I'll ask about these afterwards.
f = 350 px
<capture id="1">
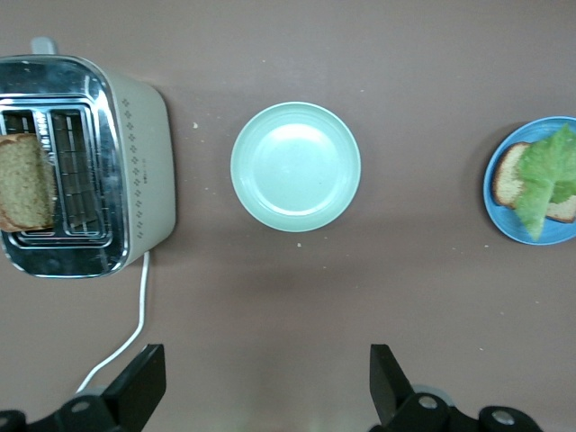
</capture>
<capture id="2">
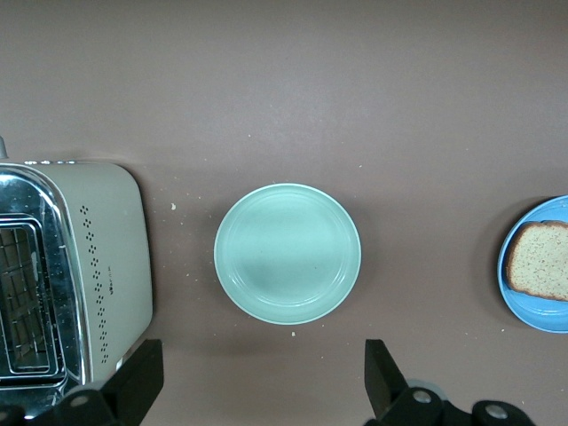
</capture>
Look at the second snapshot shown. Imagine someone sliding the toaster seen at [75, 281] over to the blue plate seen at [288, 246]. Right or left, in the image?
right
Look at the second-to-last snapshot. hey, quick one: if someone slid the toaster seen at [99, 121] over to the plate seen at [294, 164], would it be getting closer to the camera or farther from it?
farther
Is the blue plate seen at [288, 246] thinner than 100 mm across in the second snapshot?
no
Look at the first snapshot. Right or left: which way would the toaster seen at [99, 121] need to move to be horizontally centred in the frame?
right
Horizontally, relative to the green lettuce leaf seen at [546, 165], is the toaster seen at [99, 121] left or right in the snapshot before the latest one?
left
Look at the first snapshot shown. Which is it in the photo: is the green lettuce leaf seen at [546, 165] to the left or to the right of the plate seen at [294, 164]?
right
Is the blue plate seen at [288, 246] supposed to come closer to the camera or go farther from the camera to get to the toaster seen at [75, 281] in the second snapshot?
closer
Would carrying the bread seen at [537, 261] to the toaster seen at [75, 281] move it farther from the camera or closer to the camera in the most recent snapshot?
closer
